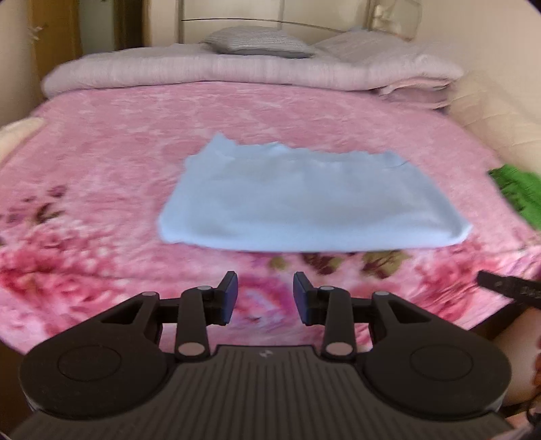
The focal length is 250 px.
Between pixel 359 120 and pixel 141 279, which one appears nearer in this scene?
pixel 141 279

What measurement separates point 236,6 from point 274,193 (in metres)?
2.20

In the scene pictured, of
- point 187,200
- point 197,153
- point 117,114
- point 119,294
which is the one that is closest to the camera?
point 119,294

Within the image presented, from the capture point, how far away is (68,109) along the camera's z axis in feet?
2.13

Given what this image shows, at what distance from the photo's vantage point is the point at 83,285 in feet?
0.79

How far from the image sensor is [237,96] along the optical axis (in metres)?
0.72

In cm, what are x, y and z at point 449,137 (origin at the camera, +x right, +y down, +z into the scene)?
(67.5, -31.9, 74.2)

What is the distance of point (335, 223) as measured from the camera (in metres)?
0.32

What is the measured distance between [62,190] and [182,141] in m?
0.27

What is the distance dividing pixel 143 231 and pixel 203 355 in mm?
300

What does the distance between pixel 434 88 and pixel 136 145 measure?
1285mm

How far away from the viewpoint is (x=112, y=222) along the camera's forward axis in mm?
319

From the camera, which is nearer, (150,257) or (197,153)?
(150,257)

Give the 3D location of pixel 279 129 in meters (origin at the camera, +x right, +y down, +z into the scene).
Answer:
(0.022, -0.222, 0.576)

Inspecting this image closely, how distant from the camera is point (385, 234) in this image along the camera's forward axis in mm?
315

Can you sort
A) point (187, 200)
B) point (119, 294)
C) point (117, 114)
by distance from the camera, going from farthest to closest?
point (117, 114), point (187, 200), point (119, 294)

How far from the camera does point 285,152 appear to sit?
47.9cm

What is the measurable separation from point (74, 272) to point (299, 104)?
28.23 inches

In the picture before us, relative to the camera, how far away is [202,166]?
1.365ft

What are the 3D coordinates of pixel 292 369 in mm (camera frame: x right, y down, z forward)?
(6, 36, 55)

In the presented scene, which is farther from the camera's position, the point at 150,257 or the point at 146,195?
the point at 146,195

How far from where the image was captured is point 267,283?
28.0 centimetres

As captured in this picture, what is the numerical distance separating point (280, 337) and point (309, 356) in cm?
19.3
